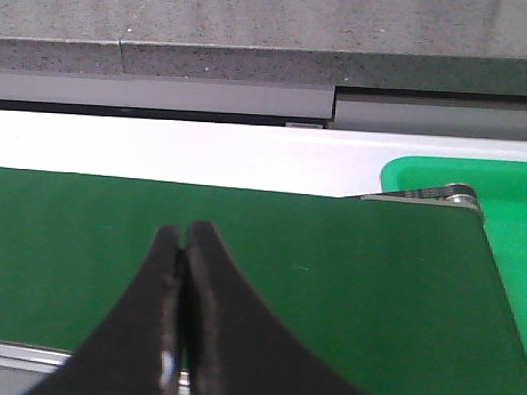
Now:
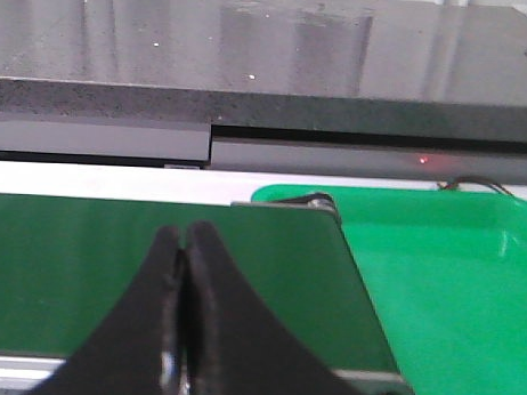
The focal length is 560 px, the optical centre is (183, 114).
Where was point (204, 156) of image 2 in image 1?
[328, 115]
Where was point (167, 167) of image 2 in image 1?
[288, 125]
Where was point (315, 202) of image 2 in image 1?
[456, 198]
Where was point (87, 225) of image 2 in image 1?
[219, 219]
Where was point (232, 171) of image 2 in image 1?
[356, 129]
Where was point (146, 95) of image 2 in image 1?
[268, 57]
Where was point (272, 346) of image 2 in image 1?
on the gripper
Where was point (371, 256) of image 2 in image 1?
[511, 239]
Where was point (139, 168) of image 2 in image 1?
[260, 126]
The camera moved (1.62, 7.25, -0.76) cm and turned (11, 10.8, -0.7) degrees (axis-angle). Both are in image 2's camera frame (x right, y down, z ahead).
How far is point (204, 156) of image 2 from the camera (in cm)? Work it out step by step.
Match in image 1: (328, 115)
Lens distortion: small
With the camera's turn undone = (328, 115) rotated by (-11, -10.8, 0.7) degrees = (220, 224)
Shift in y = 224 - 156 = 68 px
Pixels from centre = 224 - 114 = 110 px
Depth = (focal length * move down - pixels from centre * move ahead) / shift = (560 * 7.25 - 110 * (-0.76)) / 68 = (4060 - (-83.6)) / 68 = 4143.6 / 68 = 60.9 cm
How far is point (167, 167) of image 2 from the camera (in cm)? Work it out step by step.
Match in image 1: (288, 125)
Lens distortion: small
With the camera's turn undone = (288, 125) rotated by (-11, -10.8, 0.7) degrees = (181, 234)
Shift in y = 234 - 167 = 67 px
Pixels from centre = 234 - 114 = 120 px
Depth = (focal length * move down - pixels from centre * move ahead) / shift = (560 * 7.25 - 120 * (-0.76)) / 67 = (4060 - (-91.2)) / 67 = 4151.2 / 67 = 62.0 cm
